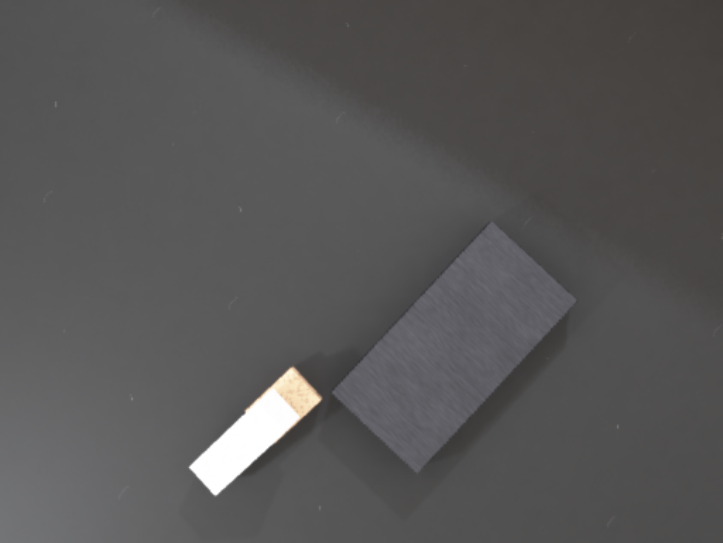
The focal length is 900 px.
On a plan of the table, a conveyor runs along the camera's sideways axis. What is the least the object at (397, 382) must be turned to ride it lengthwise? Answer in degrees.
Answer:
around 47 degrees
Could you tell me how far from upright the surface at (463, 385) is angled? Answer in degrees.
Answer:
around 90 degrees
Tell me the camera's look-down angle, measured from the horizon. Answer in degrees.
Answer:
around 87 degrees
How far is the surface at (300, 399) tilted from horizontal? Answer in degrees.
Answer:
around 0 degrees
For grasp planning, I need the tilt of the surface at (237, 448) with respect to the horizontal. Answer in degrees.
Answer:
around 24 degrees
